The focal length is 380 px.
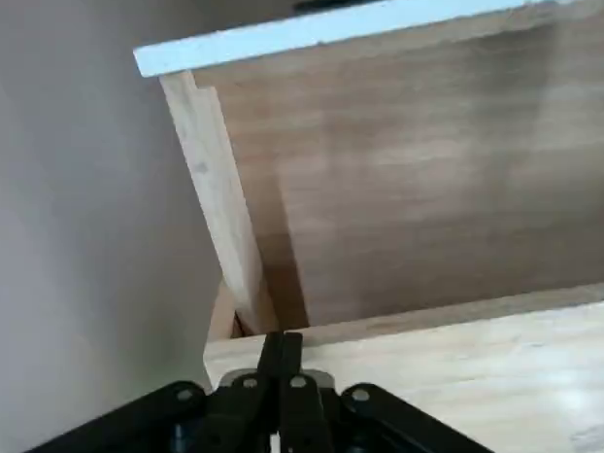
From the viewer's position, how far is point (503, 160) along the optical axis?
0.686 feet

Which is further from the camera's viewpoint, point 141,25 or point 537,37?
point 141,25

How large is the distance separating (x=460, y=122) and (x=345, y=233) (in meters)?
0.09

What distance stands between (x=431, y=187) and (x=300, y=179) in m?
0.07

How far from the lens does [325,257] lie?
0.758 feet

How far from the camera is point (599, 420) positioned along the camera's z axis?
0.19 metres

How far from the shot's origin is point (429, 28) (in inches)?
5.41

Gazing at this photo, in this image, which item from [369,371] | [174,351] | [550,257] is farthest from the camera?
[174,351]

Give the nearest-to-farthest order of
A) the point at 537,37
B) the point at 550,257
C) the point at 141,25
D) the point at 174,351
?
the point at 537,37 → the point at 550,257 → the point at 141,25 → the point at 174,351

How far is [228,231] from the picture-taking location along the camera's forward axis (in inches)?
6.61

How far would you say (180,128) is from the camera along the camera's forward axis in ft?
0.47

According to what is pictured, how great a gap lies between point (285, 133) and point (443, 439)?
0.16 metres

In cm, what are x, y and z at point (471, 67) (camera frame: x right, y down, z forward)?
(8.6, -8.0, 18.9)

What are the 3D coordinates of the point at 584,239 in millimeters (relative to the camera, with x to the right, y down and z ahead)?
(176, 8, 232)

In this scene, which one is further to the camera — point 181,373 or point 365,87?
point 181,373

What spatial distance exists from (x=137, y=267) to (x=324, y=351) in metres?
0.28

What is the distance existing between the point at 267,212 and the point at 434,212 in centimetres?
9.8

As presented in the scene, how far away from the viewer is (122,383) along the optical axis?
1.477 ft

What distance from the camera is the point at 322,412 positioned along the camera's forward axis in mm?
90

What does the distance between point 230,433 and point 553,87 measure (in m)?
0.22

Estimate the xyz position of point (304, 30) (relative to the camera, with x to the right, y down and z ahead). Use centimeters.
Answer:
(0.1, -4.9, 9.5)

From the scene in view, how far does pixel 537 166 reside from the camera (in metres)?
0.21

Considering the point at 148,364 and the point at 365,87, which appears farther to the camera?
the point at 148,364
